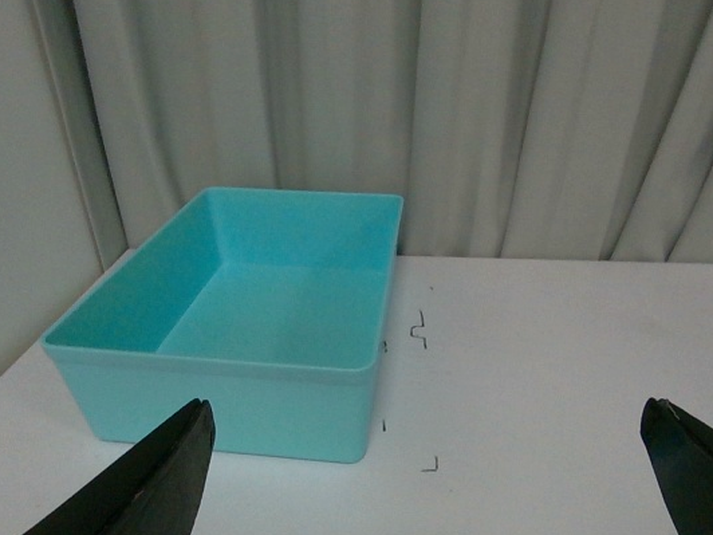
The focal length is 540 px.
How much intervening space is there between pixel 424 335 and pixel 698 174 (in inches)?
14.64

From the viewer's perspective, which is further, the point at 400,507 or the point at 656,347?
the point at 656,347

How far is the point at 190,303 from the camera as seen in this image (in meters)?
0.589

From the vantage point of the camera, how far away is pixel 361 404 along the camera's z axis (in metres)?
0.360

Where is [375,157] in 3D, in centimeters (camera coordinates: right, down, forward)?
(2.2, -12.3, 60.9)

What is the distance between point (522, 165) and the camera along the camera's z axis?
0.596 m

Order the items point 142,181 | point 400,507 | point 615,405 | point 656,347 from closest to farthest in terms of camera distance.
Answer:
1. point 400,507
2. point 615,405
3. point 656,347
4. point 142,181

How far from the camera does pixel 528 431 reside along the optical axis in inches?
17.01

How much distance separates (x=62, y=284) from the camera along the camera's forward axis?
1.952ft

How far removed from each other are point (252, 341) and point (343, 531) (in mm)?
231

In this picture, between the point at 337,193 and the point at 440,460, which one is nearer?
the point at 440,460

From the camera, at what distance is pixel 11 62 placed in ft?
1.679

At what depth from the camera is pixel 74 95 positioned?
1.925 ft

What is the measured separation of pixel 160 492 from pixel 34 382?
497 mm

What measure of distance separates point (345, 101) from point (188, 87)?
17.1cm

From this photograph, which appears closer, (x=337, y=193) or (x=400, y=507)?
(x=400, y=507)

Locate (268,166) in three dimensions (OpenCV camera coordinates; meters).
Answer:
(-0.099, -0.113, 0.613)

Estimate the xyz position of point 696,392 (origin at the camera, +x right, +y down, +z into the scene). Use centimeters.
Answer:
(31.1, 11.4, 47.3)

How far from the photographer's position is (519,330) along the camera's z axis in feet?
1.833

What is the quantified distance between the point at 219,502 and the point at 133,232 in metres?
0.402

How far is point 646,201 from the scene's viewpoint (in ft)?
2.015

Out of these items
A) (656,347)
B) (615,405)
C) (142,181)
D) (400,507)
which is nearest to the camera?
(400,507)

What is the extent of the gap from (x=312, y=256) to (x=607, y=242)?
1.186 ft
